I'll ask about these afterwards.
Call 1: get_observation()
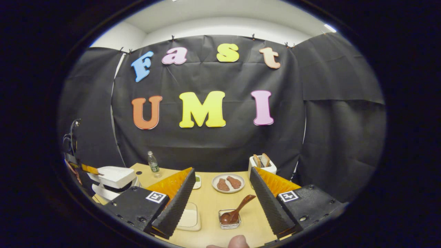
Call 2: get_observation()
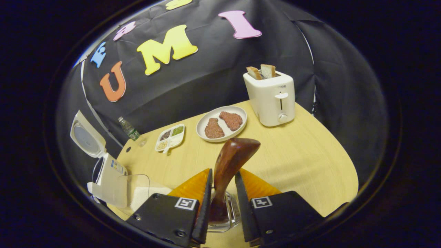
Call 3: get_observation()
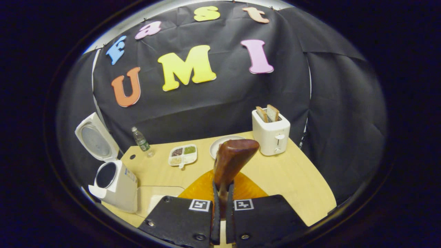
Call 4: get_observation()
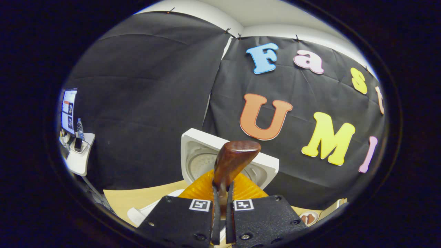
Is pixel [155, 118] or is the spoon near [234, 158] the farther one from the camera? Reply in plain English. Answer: Pixel [155, 118], by depth.
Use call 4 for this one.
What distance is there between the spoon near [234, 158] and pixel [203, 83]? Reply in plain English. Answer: Estimated: 0.758 m.
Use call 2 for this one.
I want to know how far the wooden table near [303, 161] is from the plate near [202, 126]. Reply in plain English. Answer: Close to 0.390 m.
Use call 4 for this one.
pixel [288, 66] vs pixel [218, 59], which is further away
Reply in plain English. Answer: Pixel [218, 59] sits farther back.
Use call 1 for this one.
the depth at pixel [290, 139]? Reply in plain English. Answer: About 0.874 m.
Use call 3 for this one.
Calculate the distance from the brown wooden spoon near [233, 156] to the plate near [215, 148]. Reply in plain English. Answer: The distance is about 0.503 m.
